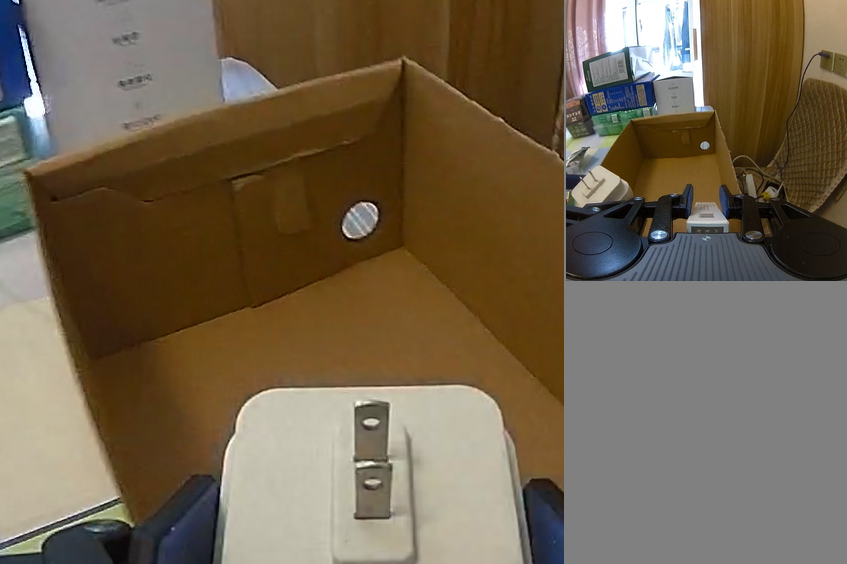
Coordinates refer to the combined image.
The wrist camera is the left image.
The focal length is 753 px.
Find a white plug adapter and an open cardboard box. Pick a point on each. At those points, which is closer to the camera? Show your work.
White plug adapter: at (290, 475), depth: about 13.6 cm
Open cardboard box: at (390, 334), depth: about 41.9 cm
Comparison: 13.6 < 41.9
Closer: white plug adapter
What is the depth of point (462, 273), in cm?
42.3
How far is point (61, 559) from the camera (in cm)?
8.8
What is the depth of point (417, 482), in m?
0.135
